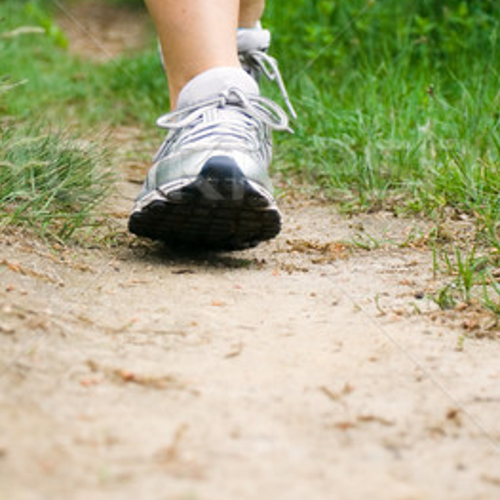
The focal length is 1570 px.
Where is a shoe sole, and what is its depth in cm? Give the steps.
Position in the image: (210, 211)
Opposite edges: (130, 217), (276, 206)
Size in the image = √((276 - 130)² + (217 - 206)²) = 146 px
Real size ≈ 10.7 cm
Distance from the camera = focal length · real size / size in the image = 1570 · 10.7 / 146 = 115.1 cm
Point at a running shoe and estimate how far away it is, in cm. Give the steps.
Position in the image: (213, 168)
Opposite edges: (191, 246), (242, 71)
Size in the image = √((242 - 191)² + (246 - 71)²) = 182 px
Real size ≈ 13.4 cm
Distance from the camera = focal length · real size / size in the image = 1570 · 13.4 / 182 = 115.6 cm
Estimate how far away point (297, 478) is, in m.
0.837
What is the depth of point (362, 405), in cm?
91.8
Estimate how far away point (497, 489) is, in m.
0.839
